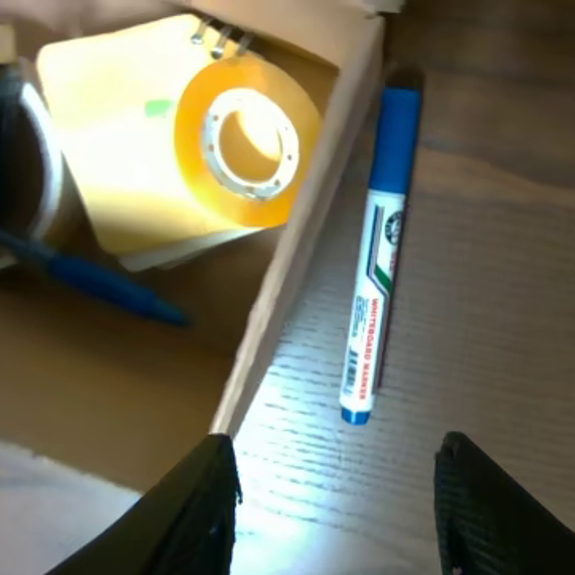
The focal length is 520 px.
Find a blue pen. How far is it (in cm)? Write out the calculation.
Position in the image: (400, 98)
Edge pixels: (354, 424), (403, 89)
Apparent span = sqrt((403 - 354)^2 + (424 - 89)^2) = 339 px
Physical span: about 13.8 cm
Depth = focal length * physical span / apparent span = 520 * 13.8 / 339 = 21.2 cm
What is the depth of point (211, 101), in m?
0.174
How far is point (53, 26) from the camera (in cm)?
20.6
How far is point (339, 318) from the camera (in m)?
0.227
